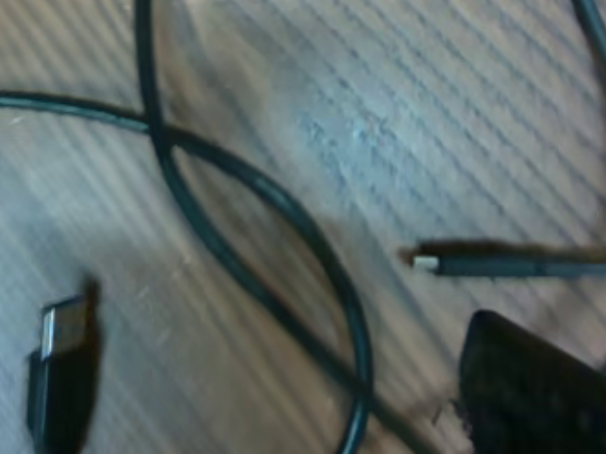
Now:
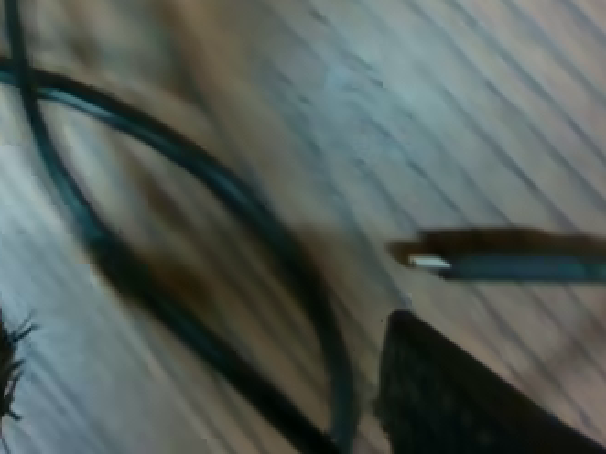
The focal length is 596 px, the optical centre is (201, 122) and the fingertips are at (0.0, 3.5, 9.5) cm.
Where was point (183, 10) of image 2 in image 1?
[248, 78]
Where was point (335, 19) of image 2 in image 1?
[356, 85]
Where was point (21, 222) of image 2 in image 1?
[126, 232]
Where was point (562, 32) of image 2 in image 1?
[520, 97]
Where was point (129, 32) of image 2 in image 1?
[208, 93]
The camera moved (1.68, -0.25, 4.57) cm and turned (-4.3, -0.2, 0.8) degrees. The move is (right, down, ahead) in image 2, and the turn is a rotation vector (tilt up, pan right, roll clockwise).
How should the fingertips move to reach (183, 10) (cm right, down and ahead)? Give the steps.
In image 1: (248, 78)
Lens distortion: small
With the camera's turn undone = (248, 78) rotated by (4.3, 0.2, -0.8) degrees = (250, 32)
Shift in x = 250 - 183 = 67 px
Pixels from centre = 250 - 201 = 49 px
Depth = (focal length * move right - pixels from centre * move ahead) / shift = (596 * 1.68 - 49 * 4.57) / 67 = (1001.28 - 223.93) / 67 = 777.35 / 67 = 11.6 cm
Right of the camera = (x - centre x) * depth / focal length = (183 - 201) * 11.6 / 596 = -0.4 cm
Down from the camera = (y - centre y) * depth / focal length = (10 - 122) * 11.6 / 596 = -2.2 cm
Offset = (right, down, depth) - fingertips = (-0.4, -2.2, 11.6) - (0.0, 3.5, 9.5) = (-0.4, -5.7, 2.1) cm
Between the fingers? no
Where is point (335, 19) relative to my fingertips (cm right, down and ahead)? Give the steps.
In image 1: (356, 85)
Lens distortion: small
With the camera's turn undone = (356, 85) rotated by (4.3, 0.2, -0.8) degrees = (359, 38)
Shift in x = 359 - 335 = 24 px
Pixels from centre = 359 - 201 = 158 px
Depth = (focal length * move right - pixels from centre * move ahead) / shift = (596 * 1.68 - 158 * 4.57) / 24 = (1001.28 - 722.06) / 24 = 279.22 / 24 = 11.6 cm
Right of the camera = (x - centre x) * depth / focal length = (335 - 201) * 11.6 / 596 = 2.6 cm
Down from the camera = (y - centre y) * depth / focal length = (19 - 122) * 11.6 / 596 = -2.0 cm
Offset = (right, down, depth) - fingertips = (2.6, -2.0, 11.6) - (0.0, 3.5, 9.5) = (2.6, -5.5, 2.1) cm
Between the fingers? no
